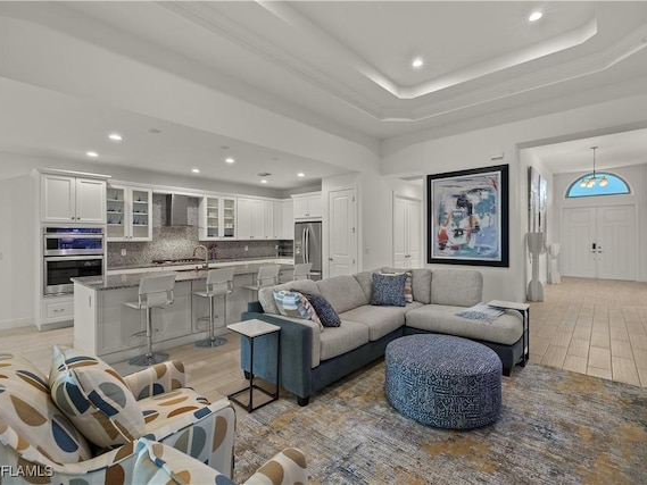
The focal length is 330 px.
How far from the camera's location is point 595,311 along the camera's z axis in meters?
5.40

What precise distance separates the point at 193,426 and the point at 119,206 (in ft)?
19.0

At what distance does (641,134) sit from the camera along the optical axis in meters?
5.86

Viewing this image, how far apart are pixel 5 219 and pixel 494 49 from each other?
7.14m

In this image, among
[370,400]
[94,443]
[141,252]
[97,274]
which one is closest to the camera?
[94,443]

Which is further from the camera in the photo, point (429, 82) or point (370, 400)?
point (429, 82)

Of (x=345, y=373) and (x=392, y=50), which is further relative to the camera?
(x=392, y=50)

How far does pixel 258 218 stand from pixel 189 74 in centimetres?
478

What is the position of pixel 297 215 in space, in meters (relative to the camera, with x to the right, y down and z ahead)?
(-0.58, -0.62, 7.53)

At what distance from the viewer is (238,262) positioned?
24.5ft

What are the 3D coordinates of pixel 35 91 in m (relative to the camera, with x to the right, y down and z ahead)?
(-2.37, -1.25, 2.84)

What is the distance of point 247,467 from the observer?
195cm

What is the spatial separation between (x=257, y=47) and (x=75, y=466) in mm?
3365

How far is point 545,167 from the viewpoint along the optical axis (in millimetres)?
8411

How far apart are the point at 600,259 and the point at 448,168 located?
7281 mm

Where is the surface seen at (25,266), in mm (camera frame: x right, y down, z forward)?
(-4646, 374, 5374)

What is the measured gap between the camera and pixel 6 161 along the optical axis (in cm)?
519

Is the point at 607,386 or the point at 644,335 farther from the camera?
the point at 644,335

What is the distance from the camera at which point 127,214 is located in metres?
6.05

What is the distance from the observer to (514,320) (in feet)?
10.5

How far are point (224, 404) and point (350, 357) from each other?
5.79ft

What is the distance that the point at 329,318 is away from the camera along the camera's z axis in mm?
3137

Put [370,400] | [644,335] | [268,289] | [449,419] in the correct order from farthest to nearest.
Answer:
[644,335]
[268,289]
[370,400]
[449,419]
